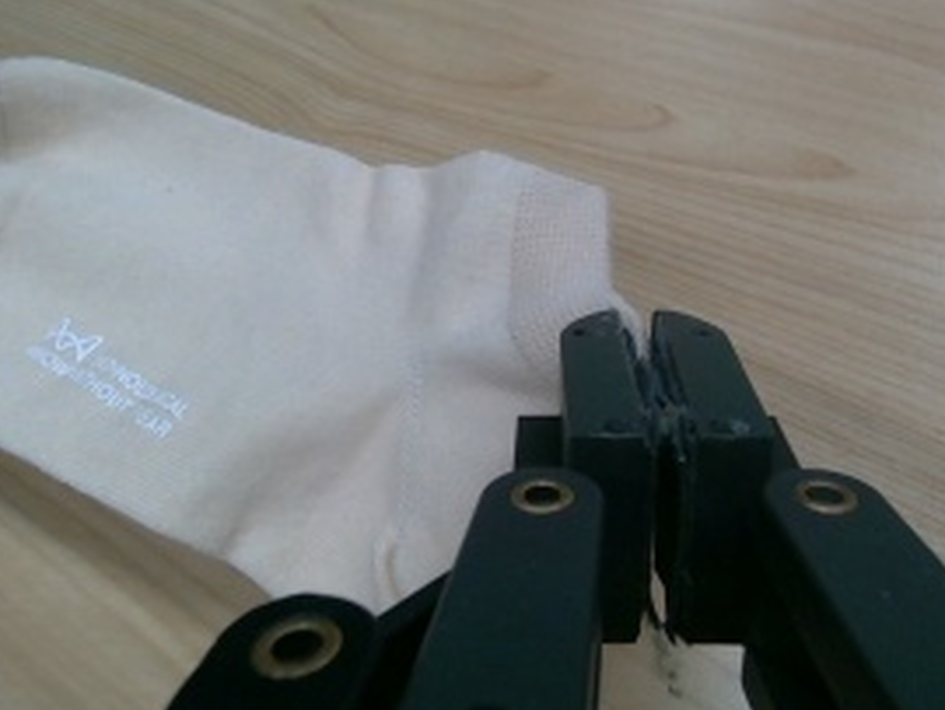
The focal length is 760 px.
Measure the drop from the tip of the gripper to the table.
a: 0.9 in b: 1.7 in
b
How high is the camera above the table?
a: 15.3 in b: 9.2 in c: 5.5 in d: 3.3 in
c
